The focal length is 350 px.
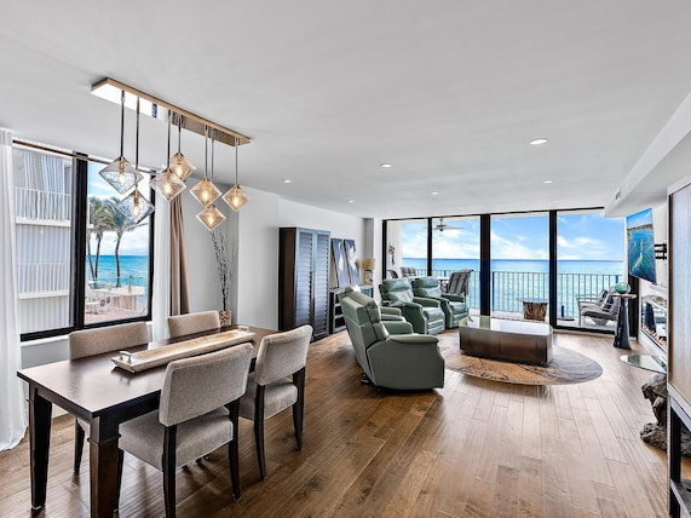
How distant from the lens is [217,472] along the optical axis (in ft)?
7.70

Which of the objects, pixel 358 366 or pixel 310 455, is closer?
pixel 310 455

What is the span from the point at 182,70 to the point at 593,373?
5.33 m

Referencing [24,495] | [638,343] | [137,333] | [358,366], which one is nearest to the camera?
[24,495]

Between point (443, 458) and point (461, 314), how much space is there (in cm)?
489

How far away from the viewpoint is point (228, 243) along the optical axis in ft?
15.9

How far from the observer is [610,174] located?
406 centimetres

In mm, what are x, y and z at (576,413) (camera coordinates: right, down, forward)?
(2159, 1446, 3310)

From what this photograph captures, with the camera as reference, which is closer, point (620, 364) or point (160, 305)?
point (160, 305)

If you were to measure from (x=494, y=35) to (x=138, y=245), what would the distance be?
3999mm

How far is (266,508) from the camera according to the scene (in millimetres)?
1995

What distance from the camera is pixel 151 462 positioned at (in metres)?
1.80

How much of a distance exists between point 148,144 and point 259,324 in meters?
2.94

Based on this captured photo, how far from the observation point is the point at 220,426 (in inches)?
79.4

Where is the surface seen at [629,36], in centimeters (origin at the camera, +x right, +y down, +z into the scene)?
(124, -97, 155)

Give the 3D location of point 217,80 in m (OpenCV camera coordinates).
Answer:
(-0.73, -1.01, 1.95)

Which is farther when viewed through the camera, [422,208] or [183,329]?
[422,208]

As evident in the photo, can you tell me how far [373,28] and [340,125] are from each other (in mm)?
1129

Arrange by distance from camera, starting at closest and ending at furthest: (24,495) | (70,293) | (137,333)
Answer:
(24,495)
(137,333)
(70,293)

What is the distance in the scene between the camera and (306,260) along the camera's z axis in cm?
572

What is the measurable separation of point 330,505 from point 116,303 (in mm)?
3167

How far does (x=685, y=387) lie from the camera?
1.79 m

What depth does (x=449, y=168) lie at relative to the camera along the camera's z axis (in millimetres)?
3841
